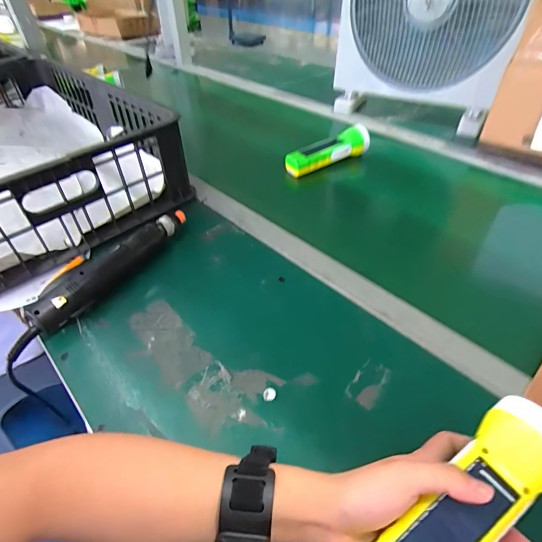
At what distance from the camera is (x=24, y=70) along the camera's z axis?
815 mm

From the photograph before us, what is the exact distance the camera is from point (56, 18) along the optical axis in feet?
6.33

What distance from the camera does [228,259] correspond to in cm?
51.7

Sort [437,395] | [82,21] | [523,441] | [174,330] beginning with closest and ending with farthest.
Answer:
[523,441]
[437,395]
[174,330]
[82,21]

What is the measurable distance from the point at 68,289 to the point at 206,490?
0.29 metres

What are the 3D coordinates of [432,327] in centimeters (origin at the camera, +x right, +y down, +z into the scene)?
(18.1, 6.4, 40.6)

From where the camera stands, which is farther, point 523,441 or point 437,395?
point 437,395

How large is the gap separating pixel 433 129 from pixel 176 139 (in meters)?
0.66

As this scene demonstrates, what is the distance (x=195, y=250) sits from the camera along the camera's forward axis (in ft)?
1.73

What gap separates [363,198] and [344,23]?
0.45 m

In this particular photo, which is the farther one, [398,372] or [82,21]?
[82,21]

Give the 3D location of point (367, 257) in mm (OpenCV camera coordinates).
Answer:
(333, -46, 1252)

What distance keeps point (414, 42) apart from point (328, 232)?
58.9cm

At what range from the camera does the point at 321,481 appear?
25.1cm

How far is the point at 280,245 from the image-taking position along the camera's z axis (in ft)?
1.74

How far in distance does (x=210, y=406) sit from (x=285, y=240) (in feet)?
0.87

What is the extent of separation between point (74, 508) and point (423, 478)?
22.6 centimetres

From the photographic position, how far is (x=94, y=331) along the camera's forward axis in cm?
42.0

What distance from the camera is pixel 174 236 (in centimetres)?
53.9

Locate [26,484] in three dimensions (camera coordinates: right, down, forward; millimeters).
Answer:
(-161, 140, 237)

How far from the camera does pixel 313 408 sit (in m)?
0.35

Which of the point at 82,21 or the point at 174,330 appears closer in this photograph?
the point at 174,330

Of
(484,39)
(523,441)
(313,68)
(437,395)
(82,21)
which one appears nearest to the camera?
(523,441)
